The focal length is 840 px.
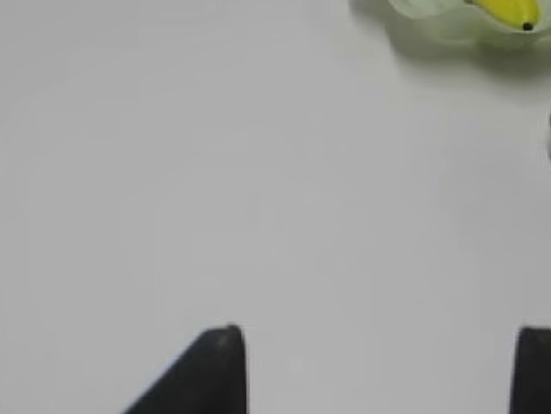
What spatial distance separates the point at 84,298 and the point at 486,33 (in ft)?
0.908

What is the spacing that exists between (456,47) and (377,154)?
0.364 feet

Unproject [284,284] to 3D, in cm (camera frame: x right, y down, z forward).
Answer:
(0.5, 3.9, 43.0)

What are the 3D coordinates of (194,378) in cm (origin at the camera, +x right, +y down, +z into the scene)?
(-0.9, 2.0, 10.2)

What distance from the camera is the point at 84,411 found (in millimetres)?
397

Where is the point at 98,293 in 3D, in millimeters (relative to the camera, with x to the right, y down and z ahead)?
(-88, 43, 438)

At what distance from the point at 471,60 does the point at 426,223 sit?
0.139 metres

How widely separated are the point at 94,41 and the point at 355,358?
295 mm

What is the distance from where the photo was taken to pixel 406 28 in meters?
0.556

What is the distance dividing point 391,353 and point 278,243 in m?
0.088

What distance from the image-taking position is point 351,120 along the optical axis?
1.651 ft

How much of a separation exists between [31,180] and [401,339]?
0.230 meters

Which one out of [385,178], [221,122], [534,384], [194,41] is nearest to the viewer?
[534,384]

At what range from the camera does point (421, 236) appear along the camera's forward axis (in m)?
0.442

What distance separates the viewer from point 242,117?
51.3cm

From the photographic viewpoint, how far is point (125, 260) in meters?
0.450

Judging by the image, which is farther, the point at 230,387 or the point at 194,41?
the point at 194,41

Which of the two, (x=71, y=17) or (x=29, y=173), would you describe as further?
(x=71, y=17)

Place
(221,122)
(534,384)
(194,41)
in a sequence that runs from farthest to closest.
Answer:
(194,41)
(221,122)
(534,384)

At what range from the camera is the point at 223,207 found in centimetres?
46.7

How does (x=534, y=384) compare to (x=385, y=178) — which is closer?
(x=534, y=384)

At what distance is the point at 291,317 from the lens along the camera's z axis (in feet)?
1.372

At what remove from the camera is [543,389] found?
98mm
